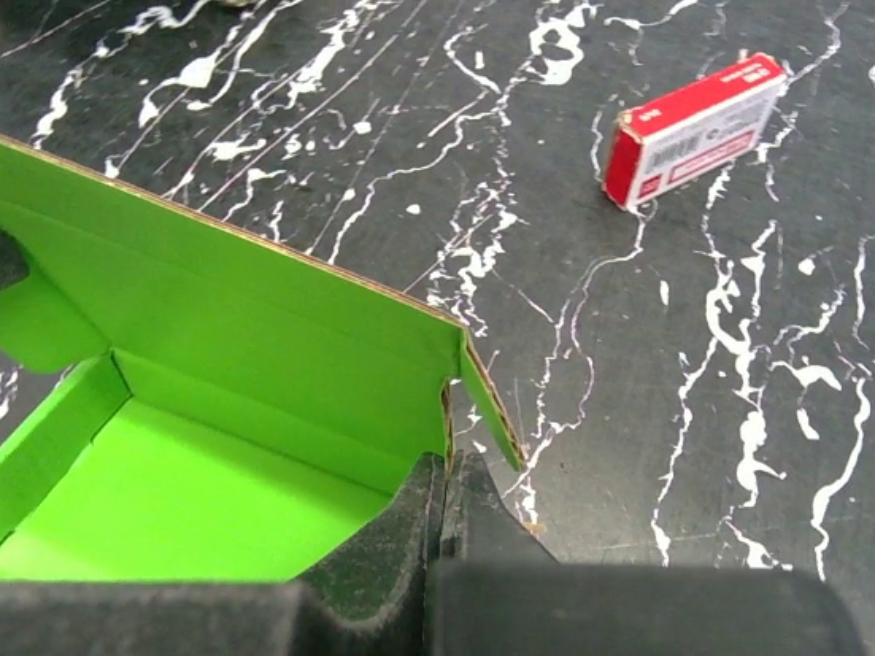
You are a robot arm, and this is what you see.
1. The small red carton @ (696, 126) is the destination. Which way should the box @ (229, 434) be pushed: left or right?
right
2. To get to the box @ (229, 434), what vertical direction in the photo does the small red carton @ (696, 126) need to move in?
down
